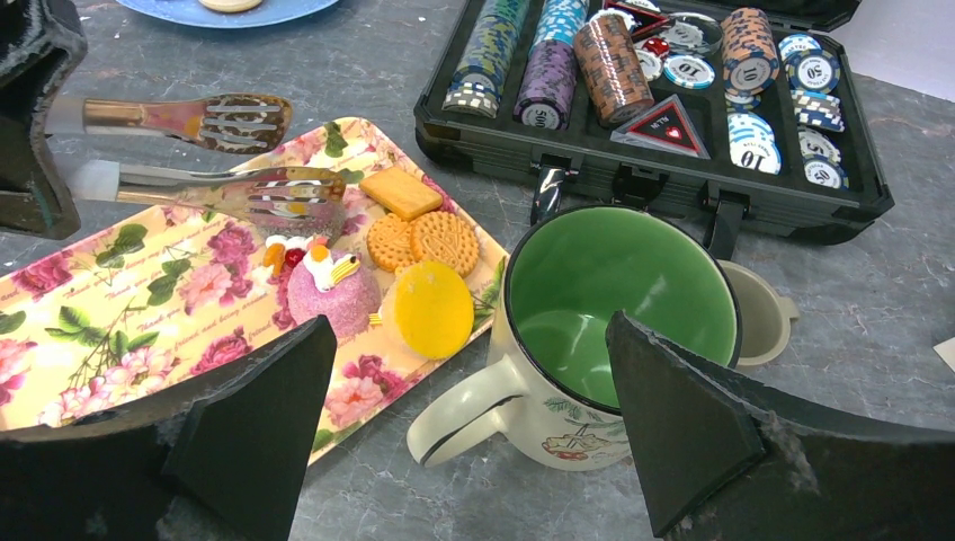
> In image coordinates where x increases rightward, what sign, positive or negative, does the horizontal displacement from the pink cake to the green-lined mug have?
Positive
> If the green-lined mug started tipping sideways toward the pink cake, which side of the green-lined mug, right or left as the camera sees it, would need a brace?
Left
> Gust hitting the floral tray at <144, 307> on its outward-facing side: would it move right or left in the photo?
Right
